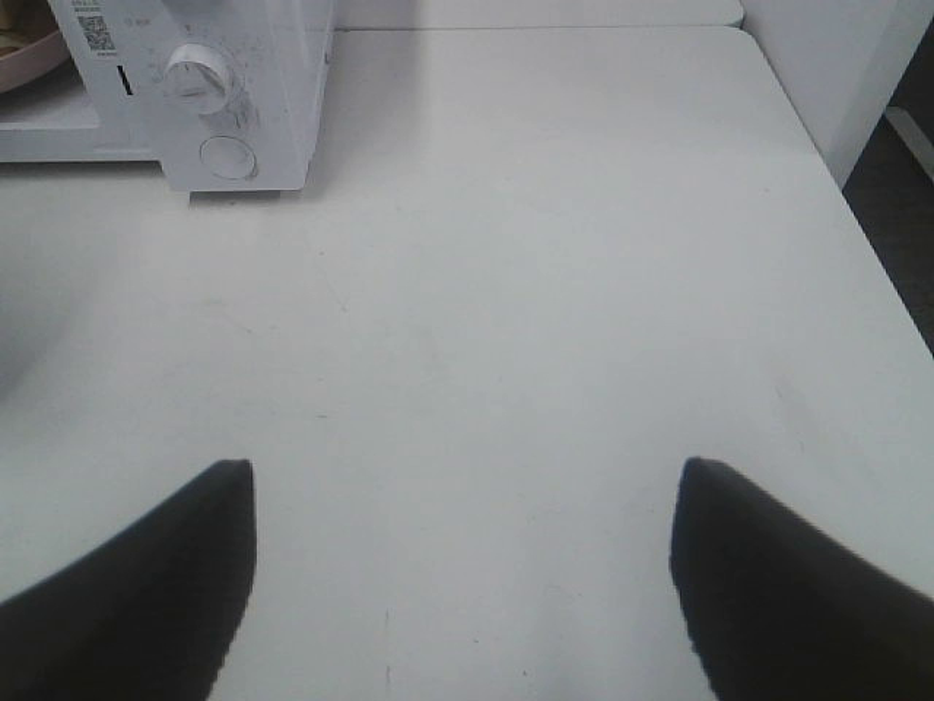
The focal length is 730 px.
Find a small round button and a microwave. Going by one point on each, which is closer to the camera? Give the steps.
Small round button: pixel (228, 156), depth ≈ 48.8 cm
Microwave: pixel (206, 88), depth ≈ 42.9 cm
Compare the depths: 42.9 < 48.8
Closer to the camera: microwave
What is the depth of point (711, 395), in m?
0.425
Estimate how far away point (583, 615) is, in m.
0.345
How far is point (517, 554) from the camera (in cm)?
36.3
